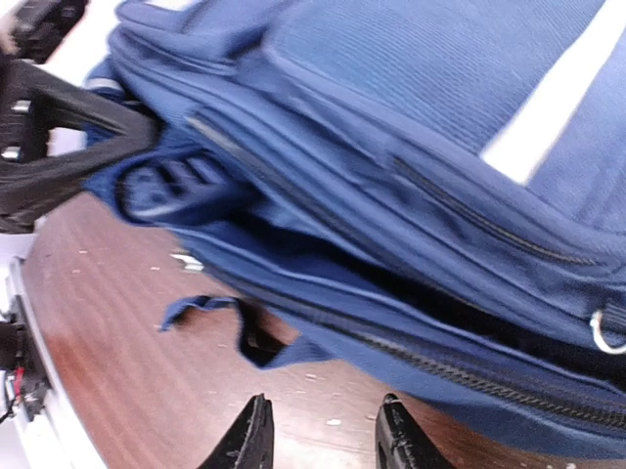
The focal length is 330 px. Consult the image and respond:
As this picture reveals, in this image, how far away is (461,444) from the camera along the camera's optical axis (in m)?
0.119

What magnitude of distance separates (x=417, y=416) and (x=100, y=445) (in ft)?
0.798

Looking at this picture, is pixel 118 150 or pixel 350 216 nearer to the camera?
pixel 350 216

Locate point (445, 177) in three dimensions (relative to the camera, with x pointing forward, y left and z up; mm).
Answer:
(65, -26, 11)

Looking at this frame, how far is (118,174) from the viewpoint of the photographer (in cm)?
10.7

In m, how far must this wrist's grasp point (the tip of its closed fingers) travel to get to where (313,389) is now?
0.069

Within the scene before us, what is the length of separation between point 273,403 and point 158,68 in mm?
177

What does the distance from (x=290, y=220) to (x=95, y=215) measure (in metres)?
0.324

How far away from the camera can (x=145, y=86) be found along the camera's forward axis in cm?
12.9

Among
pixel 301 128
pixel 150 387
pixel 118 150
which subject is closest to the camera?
pixel 301 128

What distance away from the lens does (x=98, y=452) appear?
0.186 metres

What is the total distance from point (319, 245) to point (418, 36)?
0.222ft

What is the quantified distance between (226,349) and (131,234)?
0.512 feet

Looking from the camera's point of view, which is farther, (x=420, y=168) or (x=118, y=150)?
(x=118, y=150)

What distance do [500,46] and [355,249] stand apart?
0.070 metres

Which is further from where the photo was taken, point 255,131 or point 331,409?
point 331,409

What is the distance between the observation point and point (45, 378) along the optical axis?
0.796ft

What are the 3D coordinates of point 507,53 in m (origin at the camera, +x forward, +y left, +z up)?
(0.070, -0.051, 0.048)

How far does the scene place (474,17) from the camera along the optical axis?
0.269ft

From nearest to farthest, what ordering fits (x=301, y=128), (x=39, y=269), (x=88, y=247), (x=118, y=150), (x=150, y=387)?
(x=301, y=128), (x=118, y=150), (x=150, y=387), (x=88, y=247), (x=39, y=269)

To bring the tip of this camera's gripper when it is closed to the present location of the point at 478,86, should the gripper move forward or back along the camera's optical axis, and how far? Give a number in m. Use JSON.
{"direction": "back", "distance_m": 0.024}

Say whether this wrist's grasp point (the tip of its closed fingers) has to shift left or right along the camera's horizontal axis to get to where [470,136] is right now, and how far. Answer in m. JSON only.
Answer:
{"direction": "right", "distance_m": 0.031}

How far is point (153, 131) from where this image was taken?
0.414 ft

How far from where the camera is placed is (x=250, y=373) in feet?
0.565

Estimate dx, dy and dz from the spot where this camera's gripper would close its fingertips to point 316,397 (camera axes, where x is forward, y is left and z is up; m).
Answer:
(0.062, 0.002, -0.029)

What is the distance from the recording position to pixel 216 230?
0.098 m

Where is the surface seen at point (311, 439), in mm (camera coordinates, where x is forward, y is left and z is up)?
(145, 3, -104)
